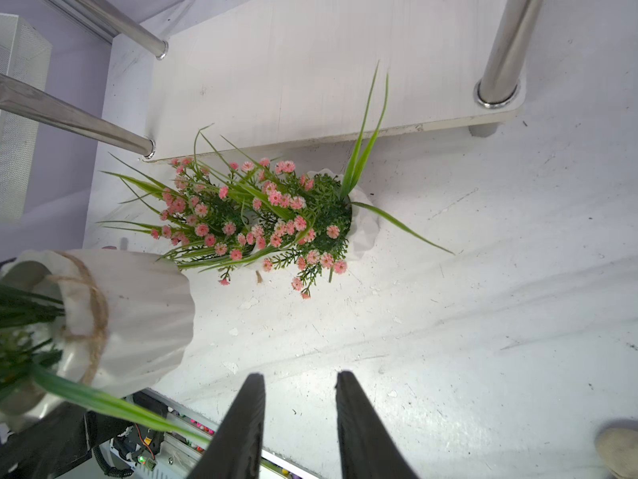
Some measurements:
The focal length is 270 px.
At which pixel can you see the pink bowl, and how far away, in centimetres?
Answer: not in this picture
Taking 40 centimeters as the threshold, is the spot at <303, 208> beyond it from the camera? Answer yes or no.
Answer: no
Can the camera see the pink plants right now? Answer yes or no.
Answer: yes
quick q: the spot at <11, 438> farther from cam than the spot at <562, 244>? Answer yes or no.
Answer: no
